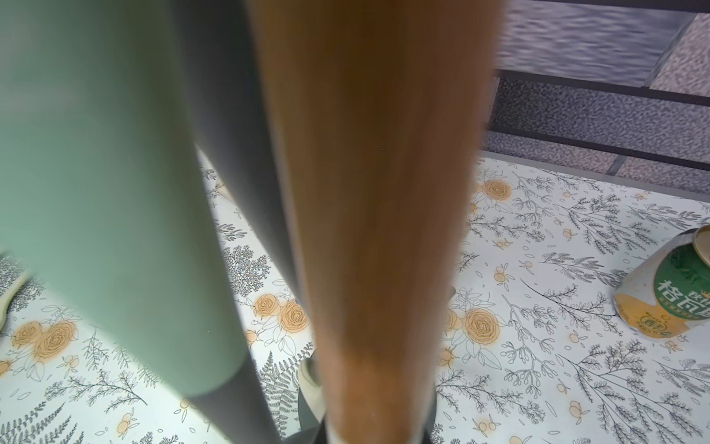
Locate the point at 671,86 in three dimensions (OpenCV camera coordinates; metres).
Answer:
(0.404, -0.161, 0.378)

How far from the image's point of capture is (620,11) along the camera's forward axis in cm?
35.1

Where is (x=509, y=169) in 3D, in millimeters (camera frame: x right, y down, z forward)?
(248, -78, 481)

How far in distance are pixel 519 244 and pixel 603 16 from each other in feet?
0.90

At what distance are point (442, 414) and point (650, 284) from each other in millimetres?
238

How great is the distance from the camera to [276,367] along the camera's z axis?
339mm

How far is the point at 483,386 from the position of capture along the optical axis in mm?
308

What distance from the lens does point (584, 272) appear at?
36.9 centimetres

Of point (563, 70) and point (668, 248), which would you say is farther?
point (563, 70)

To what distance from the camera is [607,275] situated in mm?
365

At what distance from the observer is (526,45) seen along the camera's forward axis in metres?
0.41

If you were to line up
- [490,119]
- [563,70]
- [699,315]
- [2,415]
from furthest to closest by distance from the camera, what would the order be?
[490,119] → [563,70] → [2,415] → [699,315]

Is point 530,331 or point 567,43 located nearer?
point 530,331

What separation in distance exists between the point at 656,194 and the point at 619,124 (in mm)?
110

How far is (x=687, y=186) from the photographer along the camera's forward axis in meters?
0.45

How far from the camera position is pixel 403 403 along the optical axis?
0.197 ft

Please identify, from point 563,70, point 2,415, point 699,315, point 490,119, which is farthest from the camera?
point 490,119

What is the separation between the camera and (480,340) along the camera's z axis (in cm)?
33.5

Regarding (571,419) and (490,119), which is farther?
(490,119)

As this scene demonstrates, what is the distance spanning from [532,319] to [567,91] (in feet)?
1.01

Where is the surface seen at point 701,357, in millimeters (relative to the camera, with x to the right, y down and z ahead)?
(362, 132, 304)

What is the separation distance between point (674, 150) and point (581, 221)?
176 mm

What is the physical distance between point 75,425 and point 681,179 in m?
0.83
